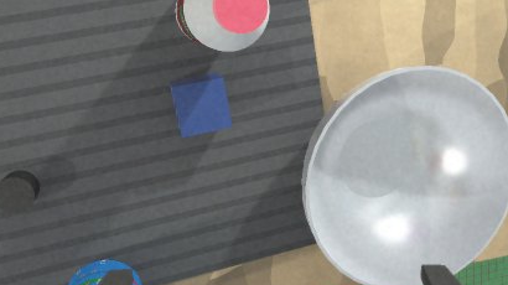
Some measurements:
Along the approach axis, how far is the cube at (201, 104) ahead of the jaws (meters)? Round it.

About 0.27 m

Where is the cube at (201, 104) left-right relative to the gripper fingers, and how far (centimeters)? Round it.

Left: 6 cm

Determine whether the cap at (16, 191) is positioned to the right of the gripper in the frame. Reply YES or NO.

NO

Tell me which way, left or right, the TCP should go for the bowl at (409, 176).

Right

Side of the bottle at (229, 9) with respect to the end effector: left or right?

Left

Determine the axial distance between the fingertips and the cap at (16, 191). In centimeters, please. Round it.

About 24 cm

